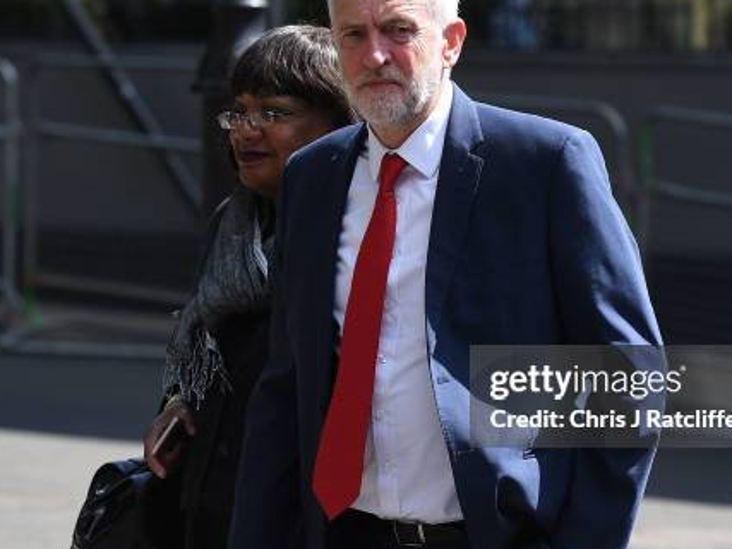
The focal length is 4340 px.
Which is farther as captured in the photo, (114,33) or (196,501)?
(114,33)

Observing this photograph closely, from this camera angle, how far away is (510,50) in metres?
25.2

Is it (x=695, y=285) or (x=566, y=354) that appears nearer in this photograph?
(x=566, y=354)

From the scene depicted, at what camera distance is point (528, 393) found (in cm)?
744

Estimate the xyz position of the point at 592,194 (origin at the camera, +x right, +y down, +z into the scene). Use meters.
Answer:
(0.39, -0.14, 7.43)

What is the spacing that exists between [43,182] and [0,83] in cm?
82

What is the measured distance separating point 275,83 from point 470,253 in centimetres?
131

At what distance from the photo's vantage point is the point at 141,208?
26.2m

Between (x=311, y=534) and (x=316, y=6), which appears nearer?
(x=311, y=534)

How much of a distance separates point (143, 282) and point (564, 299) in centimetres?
1883

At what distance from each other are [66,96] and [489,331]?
19.0 meters

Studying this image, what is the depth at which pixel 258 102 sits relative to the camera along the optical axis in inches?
342

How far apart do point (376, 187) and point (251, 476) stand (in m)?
0.59

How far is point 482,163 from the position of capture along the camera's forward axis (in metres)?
7.54

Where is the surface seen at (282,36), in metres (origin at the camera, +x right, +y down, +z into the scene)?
(-0.17, -0.48, 8.82)

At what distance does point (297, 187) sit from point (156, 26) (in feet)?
60.7

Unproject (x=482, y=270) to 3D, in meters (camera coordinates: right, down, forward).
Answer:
(0.20, -0.01, 7.44)

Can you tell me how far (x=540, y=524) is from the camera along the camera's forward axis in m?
7.30

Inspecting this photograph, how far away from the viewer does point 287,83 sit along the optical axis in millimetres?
8681

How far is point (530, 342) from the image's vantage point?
7406 mm

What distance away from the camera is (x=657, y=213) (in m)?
23.4
